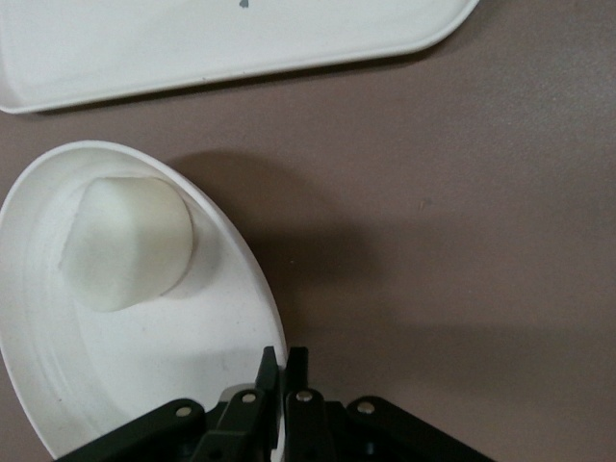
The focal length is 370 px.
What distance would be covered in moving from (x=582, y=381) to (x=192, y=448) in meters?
0.167

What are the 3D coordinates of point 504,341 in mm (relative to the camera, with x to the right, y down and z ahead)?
(91, 51, 173)

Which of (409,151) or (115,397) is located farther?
(115,397)

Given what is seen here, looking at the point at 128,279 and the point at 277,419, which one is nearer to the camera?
the point at 277,419

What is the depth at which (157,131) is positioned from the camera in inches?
8.44

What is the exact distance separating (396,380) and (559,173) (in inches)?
4.88

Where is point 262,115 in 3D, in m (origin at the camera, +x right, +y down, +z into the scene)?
(-0.025, -0.061, 0.195)

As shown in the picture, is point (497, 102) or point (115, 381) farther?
point (115, 381)

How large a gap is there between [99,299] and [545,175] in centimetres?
20.3

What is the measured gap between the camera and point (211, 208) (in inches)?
6.24

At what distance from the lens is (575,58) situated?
15.1 centimetres

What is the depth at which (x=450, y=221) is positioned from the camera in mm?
174

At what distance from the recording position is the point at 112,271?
0.162 metres

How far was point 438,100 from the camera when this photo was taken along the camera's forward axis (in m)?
0.168

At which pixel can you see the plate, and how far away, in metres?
(144, 384), 0.218 metres

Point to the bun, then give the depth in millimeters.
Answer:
(125,241), 161 millimeters

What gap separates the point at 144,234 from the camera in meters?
0.166

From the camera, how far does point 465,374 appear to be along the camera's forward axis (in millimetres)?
181

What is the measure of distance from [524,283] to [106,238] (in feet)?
0.613
